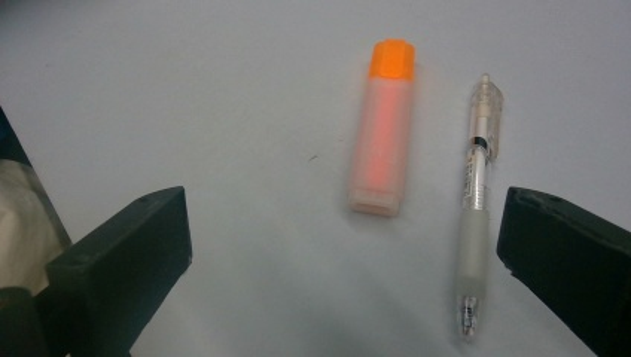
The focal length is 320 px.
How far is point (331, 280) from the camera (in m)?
0.141
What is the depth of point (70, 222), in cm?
16.5
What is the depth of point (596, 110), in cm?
17.8
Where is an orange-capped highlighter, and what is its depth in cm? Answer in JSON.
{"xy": [377, 176], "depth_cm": 15.0}
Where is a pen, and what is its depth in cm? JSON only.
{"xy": [487, 100], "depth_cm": 18.4}
